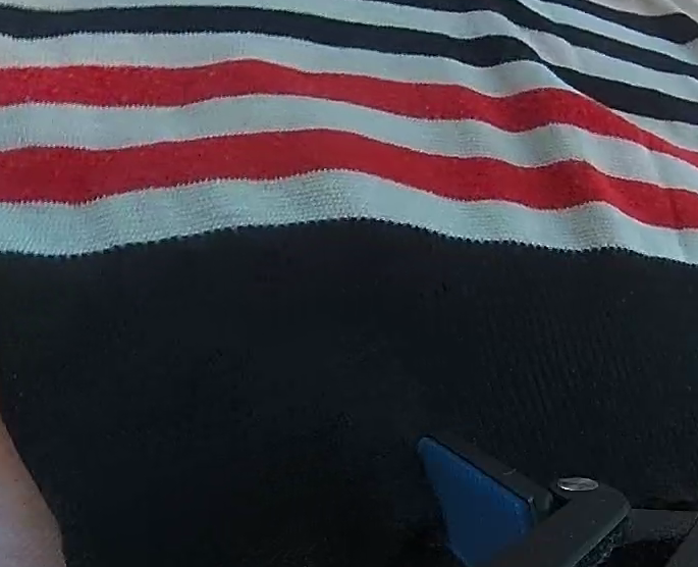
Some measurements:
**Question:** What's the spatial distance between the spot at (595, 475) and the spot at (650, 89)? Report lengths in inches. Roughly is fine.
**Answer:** About 8 inches apart.

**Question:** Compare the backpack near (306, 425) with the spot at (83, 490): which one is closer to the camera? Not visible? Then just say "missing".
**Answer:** missing

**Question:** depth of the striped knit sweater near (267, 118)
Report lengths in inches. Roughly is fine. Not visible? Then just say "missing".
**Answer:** About 9 inches from the camera.

